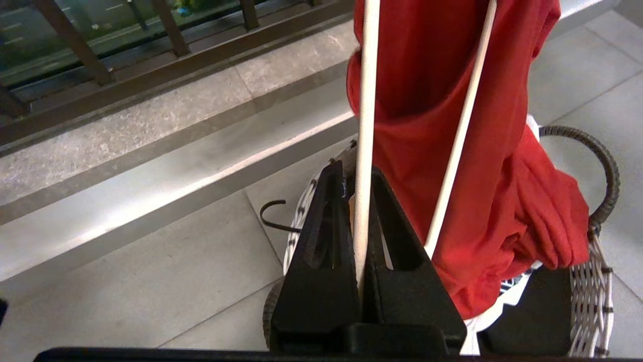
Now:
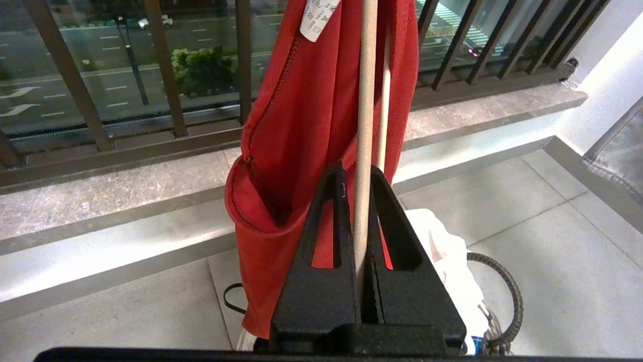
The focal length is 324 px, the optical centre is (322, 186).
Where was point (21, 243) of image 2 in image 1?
[55, 193]
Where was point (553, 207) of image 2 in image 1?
[629, 78]
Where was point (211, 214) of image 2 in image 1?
[237, 141]
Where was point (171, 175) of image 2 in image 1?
[184, 102]
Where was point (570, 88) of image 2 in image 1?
out of view
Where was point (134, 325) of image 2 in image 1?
[188, 260]
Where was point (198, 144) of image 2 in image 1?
[205, 61]
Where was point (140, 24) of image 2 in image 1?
out of view
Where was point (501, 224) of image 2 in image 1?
[563, 108]
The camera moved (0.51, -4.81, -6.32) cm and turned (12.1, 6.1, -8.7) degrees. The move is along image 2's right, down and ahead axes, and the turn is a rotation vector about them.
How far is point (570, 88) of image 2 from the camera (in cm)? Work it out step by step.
In image 1: out of view, so can't triangulate
Estimated depth ≈ 113.5 cm
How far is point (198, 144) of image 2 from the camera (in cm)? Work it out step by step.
In image 1: (205, 61)
Lens distortion: small
Corrected for the turn = (205, 61) rotated by (-12.1, -6.1, 8.7) degrees = (188, 113)
Disparity in y = 113 - 144 = -31 px
Pixels from centre = 113 - 186 = -73 px
Depth = (focal length · move down - pixels from centre · move ahead) / disparity = (324 · (-4.81) - (-73) · (-6.32)) / (-31) = (-1558.44 - 461.36) / (-31) = -2019.8 / (-31) = 65.2 cm
